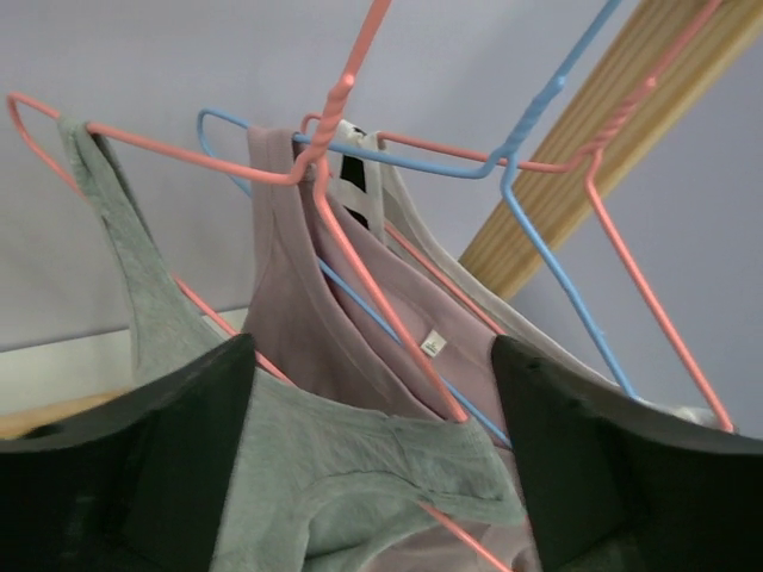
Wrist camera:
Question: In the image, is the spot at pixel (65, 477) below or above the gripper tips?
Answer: below

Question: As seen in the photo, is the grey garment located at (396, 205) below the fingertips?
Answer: no

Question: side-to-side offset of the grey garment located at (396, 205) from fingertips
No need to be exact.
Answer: 1 cm to the right

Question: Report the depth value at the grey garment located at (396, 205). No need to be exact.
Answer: 31 cm

